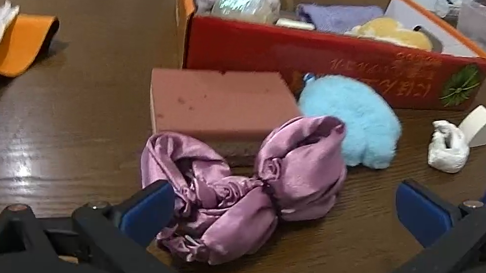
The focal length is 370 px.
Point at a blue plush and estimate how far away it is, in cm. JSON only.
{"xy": [347, 99], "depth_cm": 27.2}
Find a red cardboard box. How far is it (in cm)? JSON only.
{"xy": [416, 79], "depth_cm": 33.9}
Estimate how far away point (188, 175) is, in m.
0.181
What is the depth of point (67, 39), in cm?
31.4
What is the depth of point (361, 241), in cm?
20.7
